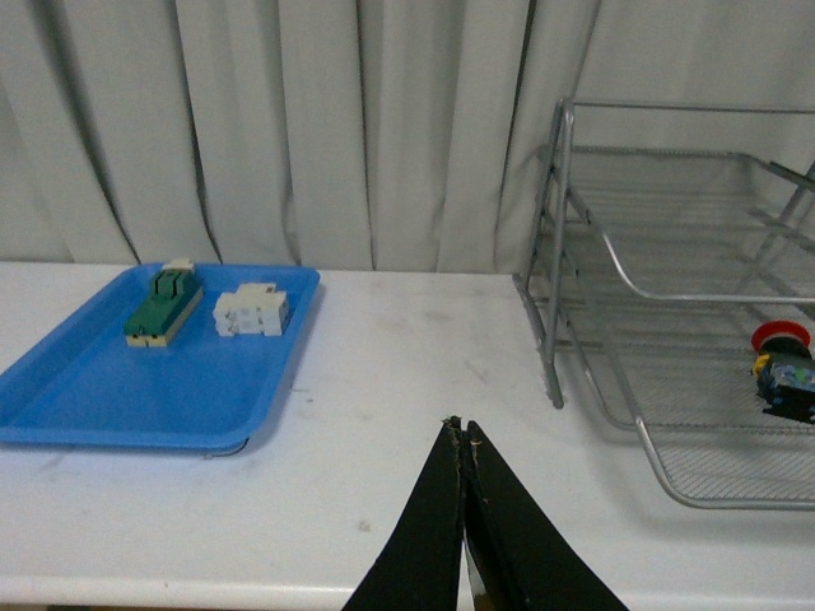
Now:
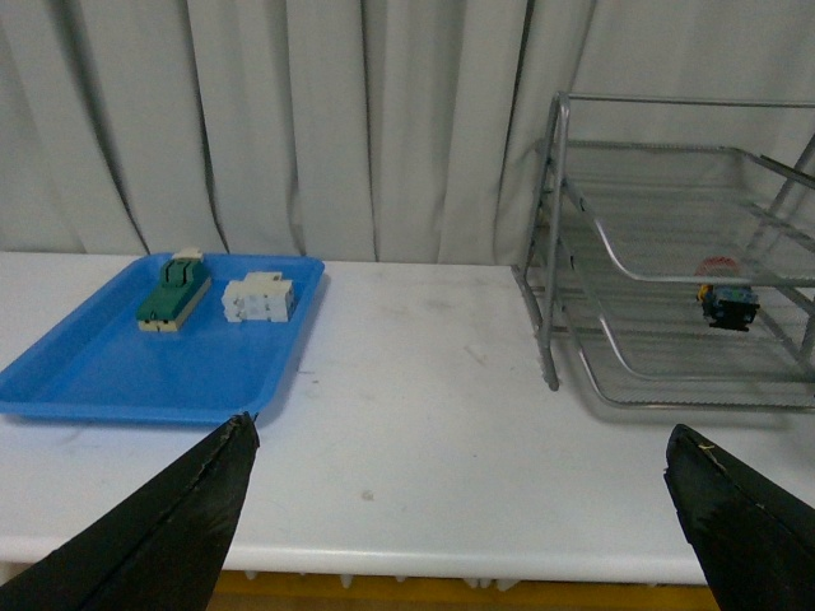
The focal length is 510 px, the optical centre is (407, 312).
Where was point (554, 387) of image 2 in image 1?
[559, 405]
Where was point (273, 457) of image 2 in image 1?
[264, 483]
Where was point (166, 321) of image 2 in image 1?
[155, 336]
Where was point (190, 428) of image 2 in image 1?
[177, 453]
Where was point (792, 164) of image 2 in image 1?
[804, 172]
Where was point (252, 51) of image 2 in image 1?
[244, 54]
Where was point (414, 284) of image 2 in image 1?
[412, 294]
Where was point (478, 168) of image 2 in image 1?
[478, 175]
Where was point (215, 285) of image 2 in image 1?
[207, 297]
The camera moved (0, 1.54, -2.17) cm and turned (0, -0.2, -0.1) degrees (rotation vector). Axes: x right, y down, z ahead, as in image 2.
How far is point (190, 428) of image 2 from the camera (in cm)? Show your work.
Match in image 1: (177, 453)
Lens distortion: small
Without the rotation = (177, 453) rotated by (0, 0.2, 0.1) degrees = (179, 452)
Shift in y = 452 - 428 = 24 px
Pixels from centre = 452 - 312 = 140 px
Depth = (focal length × move down - pixels from centre × move ahead) / shift = (510 × 1.54 - 140 × (-2.17)) / 24 = (785.4 - (-303.8)) / 24 = 1089.2 / 24 = 45.4 cm
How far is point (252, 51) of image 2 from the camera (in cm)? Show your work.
Match in image 1: (244, 54)
Lens distortion: small
Without the rotation = (244, 54) rotated by (0, 0.2, 0.1) degrees = (246, 54)
Shift in x = 246 - 252 = -6 px, too small to triangulate
Depth by eye ≈ 57.9 cm
